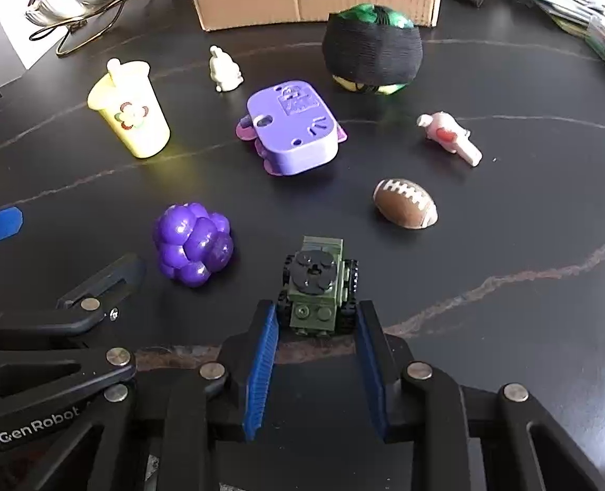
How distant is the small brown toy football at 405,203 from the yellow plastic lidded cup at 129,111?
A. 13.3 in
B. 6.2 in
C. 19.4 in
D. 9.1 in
B. 6.2 in
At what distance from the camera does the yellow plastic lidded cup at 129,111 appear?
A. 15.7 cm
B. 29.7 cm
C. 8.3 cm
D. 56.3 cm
A. 15.7 cm
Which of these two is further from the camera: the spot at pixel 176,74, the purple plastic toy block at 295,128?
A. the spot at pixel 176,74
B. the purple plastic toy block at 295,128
A. the spot at pixel 176,74
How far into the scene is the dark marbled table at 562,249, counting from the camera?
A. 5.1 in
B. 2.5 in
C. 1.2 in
A. 5.1 in
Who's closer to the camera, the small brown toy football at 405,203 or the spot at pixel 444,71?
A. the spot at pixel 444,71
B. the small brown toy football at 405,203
B. the small brown toy football at 405,203
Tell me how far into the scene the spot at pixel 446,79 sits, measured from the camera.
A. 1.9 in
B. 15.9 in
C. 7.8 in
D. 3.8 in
C. 7.8 in
